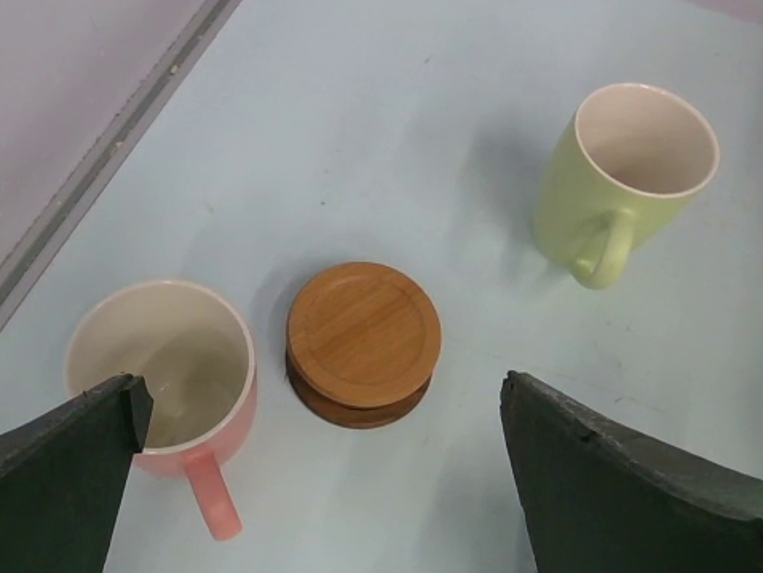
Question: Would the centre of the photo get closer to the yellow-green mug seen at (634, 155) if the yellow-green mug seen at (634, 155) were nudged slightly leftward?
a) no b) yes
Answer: b

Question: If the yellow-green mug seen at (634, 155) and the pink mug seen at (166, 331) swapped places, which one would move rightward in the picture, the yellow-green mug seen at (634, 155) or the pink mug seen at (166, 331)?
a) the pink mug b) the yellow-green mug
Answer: a

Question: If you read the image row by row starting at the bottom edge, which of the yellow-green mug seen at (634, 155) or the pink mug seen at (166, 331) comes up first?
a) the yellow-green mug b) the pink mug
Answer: b

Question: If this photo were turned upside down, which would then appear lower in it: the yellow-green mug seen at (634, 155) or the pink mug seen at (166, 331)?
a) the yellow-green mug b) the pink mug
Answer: a

